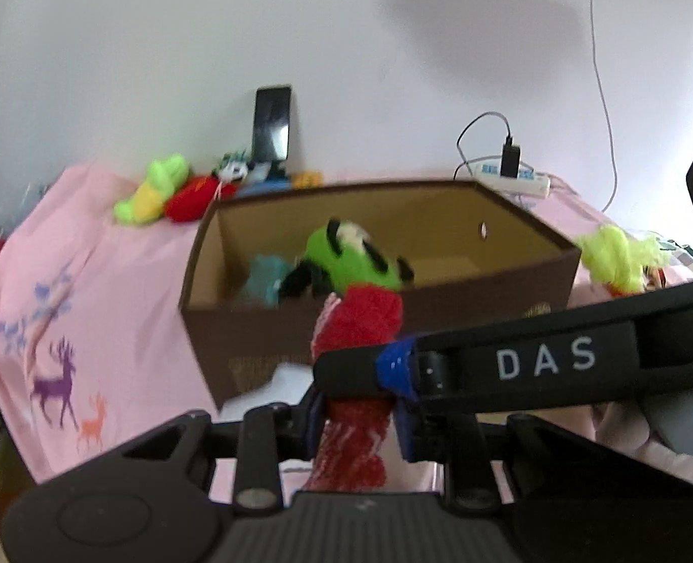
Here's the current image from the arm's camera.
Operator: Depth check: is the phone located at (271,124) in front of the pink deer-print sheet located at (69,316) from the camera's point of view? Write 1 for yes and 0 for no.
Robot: 0
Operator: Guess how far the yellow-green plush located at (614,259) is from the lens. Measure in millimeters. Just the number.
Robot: 308
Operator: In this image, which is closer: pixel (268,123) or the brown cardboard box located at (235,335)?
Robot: brown cardboard box located at (235,335)
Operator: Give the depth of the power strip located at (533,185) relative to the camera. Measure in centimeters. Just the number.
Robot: 70.9
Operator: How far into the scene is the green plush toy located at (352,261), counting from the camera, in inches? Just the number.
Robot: 14.3
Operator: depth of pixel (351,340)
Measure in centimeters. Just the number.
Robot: 14.7
